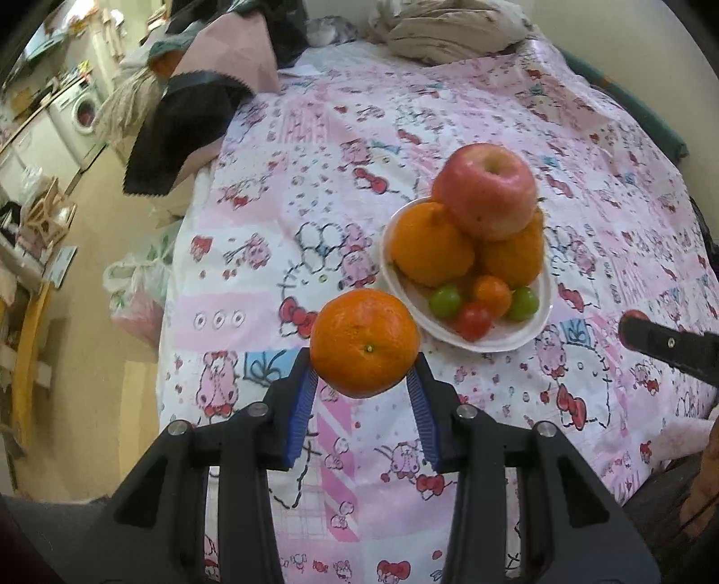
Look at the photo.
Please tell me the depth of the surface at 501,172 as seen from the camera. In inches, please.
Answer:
roughly 6.8 inches
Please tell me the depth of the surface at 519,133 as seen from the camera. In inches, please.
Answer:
roughly 17.3 inches
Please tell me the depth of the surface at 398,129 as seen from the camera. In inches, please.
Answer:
roughly 16.6 inches
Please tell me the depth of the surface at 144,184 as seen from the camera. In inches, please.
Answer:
roughly 13.5 inches
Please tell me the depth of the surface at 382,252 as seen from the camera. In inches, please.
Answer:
roughly 10.4 inches
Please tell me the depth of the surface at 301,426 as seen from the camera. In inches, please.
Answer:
roughly 3.2 inches
